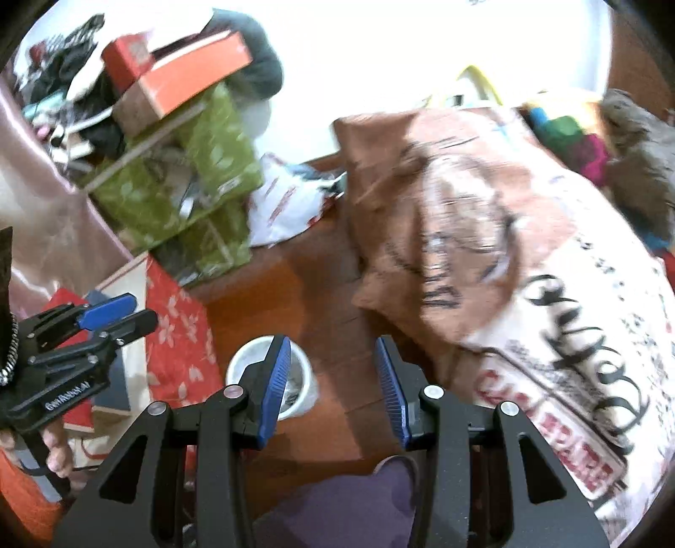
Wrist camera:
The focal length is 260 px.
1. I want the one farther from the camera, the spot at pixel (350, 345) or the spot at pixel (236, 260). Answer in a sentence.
That's the spot at pixel (236, 260).
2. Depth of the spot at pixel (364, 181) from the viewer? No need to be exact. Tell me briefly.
Somewhere near 442 millimeters.
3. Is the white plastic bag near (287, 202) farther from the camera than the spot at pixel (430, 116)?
yes
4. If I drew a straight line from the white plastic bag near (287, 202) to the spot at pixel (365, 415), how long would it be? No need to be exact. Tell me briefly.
Roughly 699 millimeters in a straight line.
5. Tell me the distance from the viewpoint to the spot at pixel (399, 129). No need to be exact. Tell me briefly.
Depth: 341 millimeters.
